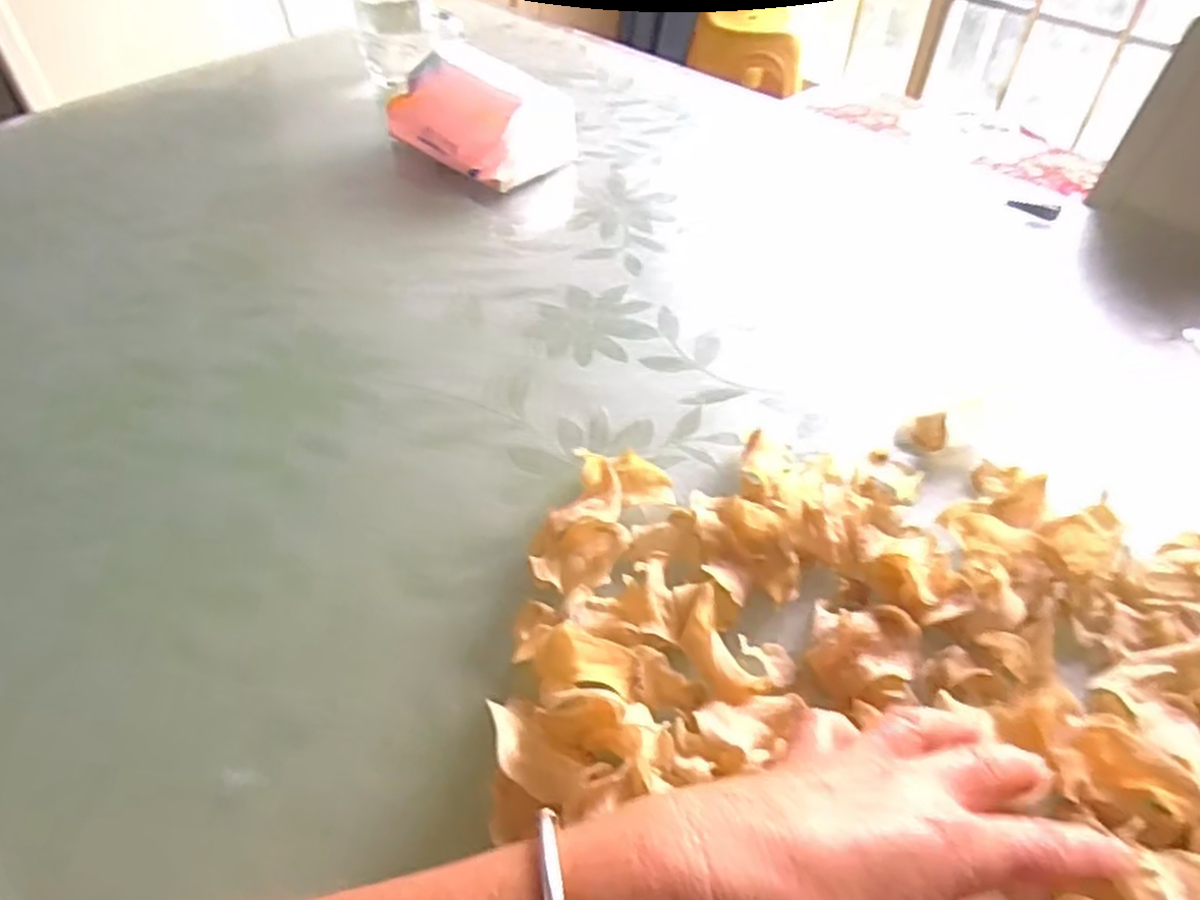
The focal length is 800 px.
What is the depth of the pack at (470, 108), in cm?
66.9
